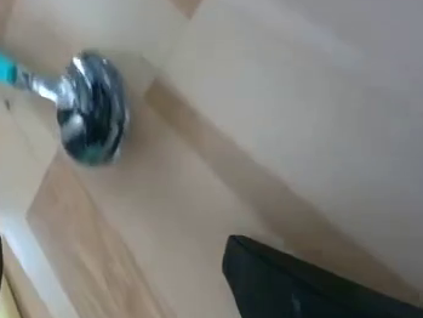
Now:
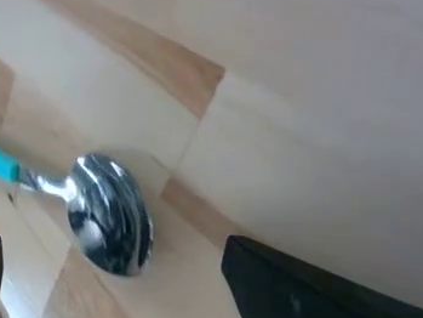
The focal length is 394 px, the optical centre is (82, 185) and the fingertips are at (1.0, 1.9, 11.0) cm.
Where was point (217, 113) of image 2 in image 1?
[208, 12]
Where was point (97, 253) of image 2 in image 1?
[77, 140]
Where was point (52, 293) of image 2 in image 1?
[36, 194]
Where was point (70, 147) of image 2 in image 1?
[66, 48]
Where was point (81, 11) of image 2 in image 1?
out of view
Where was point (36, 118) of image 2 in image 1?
[38, 20]
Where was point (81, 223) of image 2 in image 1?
[67, 119]
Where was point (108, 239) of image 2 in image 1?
[87, 129]
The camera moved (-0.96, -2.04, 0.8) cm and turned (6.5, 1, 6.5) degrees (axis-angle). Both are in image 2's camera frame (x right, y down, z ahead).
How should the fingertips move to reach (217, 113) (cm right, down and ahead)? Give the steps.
In image 1: (208, 12)
Lens distortion: small
Without the rotation = (208, 12) rotated by (-6.5, -1, -6.5) degrees = (178, 52)
Parallax in y = 52 - 113 = -61 px
Pixels from centre = 52 - 185 = -133 px
Depth = (focal length * move down - pixels from centre * move ahead) / parallax = (394 * (-2.04) - (-133) * 0.8) / (-61) = (-803.76 - (-106.4)) / (-61) = -697.36 / (-61) = 11.4 cm
Right of the camera = (x - centre x) * depth / focal length = (217 - 82) * 11.4 / 394 = 3.9 cm
Down from the camera = (y - centre y) * depth / focal length = (113 - 185) * 11.4 / 394 = -2.1 cm
From the fingertips = (right, down, depth) - fingertips = (3.9, -2.1, 11.4) - (1.0, 1.9, 11.0) = (2.9, -4.0, 0.4) cm
Between the fingers? no
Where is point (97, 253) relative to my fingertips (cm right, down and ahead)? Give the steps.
In image 1: (77, 140)
Lens distortion: small
Without the rotation = (77, 140) rotated by (-6.5, -1, -6.5) degrees = (68, 186)
Parallax in y = 186 - 253 = -67 px
Pixels from centre = 186 - 185 = 1 px
Depth = (focal length * move down - pixels from centre * move ahead) / parallax = (394 * (-2.04) - 1 * 0.8) / (-67) = (-803.76 - 0.8) / (-67) = -804.56 / (-67) = 12.0 cm
Right of the camera = (x - centre x) * depth / focal length = (97 - 82) * 12.0 / 394 = 0.5 cm
Down from the camera = (y - centre y) * depth / focal length = (253 - 185) * 12.0 / 394 = 2.1 cm
From the fingertips = (right, down, depth) - fingertips = (0.5, 2.1, 12.0) - (1.0, 1.9, 11.0) = (-0.5, 0.2, 1.0) cm
Between the fingers? maybe
